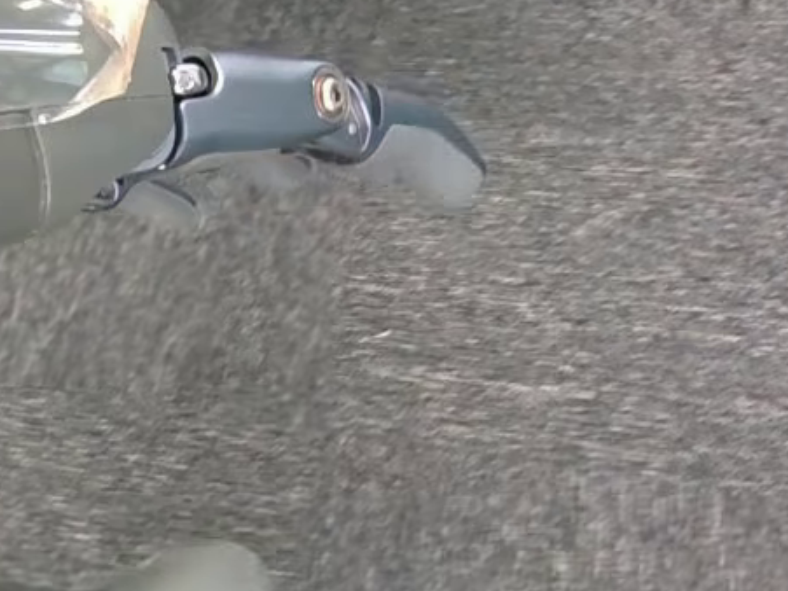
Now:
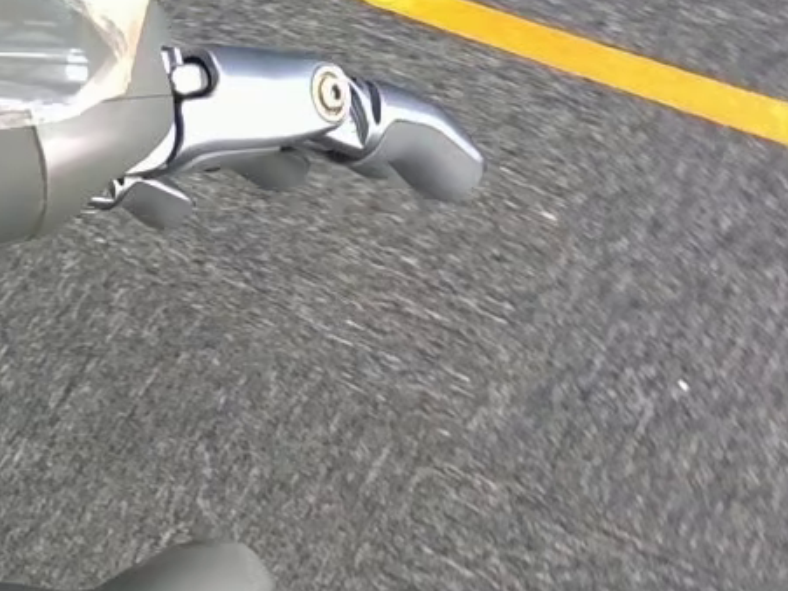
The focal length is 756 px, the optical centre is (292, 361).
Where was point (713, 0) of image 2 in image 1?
out of view
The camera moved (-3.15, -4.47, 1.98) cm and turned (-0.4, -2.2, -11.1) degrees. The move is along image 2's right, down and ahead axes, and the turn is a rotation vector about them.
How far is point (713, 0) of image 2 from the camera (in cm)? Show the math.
Same point in image 1: out of view, so can't triangulate
Depth by eye ≈ 71.1 cm
